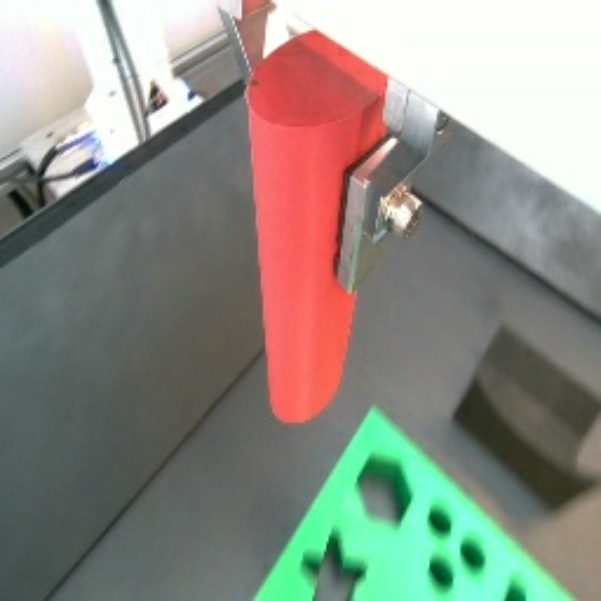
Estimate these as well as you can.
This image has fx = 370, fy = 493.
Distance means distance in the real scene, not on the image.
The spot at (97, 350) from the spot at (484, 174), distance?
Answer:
54.6cm
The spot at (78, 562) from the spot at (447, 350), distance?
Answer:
44.5cm
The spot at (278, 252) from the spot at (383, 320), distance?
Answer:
36.4cm
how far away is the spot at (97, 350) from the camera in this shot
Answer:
35.9cm
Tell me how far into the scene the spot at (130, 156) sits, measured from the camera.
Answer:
37.7cm
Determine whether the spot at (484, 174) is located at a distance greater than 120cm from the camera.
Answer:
no
